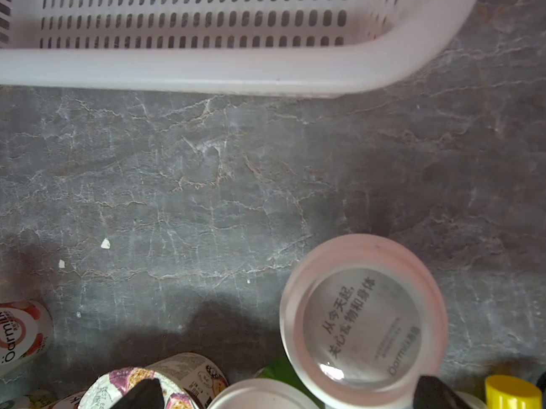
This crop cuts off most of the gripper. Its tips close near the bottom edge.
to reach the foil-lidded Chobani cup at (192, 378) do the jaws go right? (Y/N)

N

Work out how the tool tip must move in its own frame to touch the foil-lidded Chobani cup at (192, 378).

Go 5.9 cm left, 6.9 cm down and 6.0 cm forward.

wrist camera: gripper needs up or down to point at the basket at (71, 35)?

Camera frame says up.

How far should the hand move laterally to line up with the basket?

Close to 17.6 cm left.

